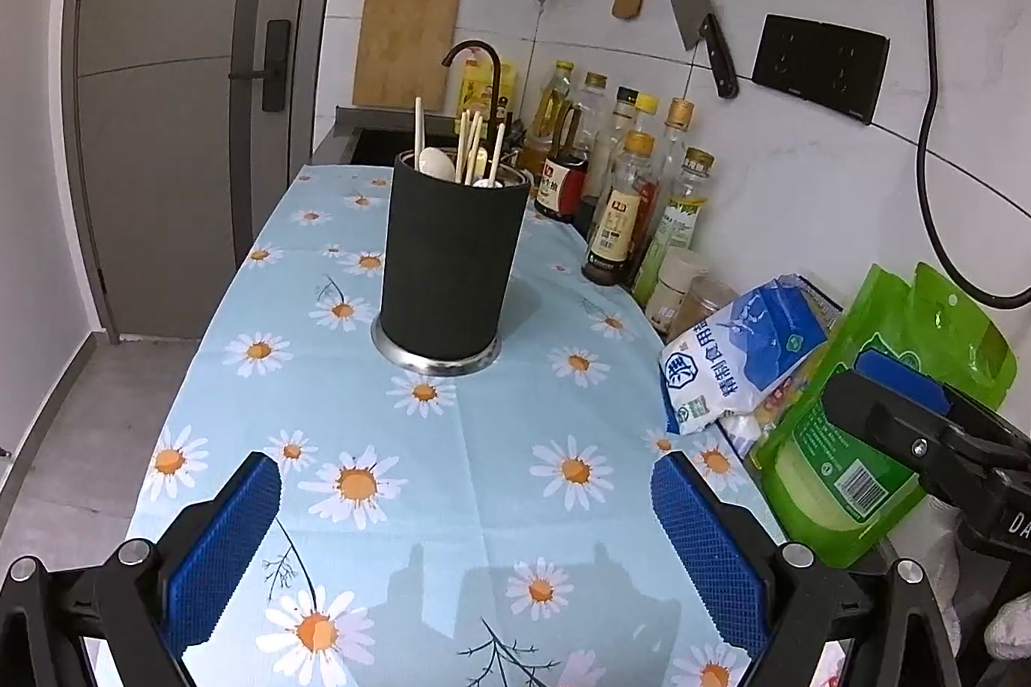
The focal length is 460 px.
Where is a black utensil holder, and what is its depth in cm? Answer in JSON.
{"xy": [452, 235], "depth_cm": 32.5}
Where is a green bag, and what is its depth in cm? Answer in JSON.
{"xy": [835, 492], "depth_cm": 25.2}
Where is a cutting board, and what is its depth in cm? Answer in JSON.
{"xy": [406, 33], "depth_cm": 106.7}
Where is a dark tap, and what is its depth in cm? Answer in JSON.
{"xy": [473, 43], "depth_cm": 96.3}
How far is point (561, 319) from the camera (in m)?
0.494
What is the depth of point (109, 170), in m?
1.128
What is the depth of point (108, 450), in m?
1.120
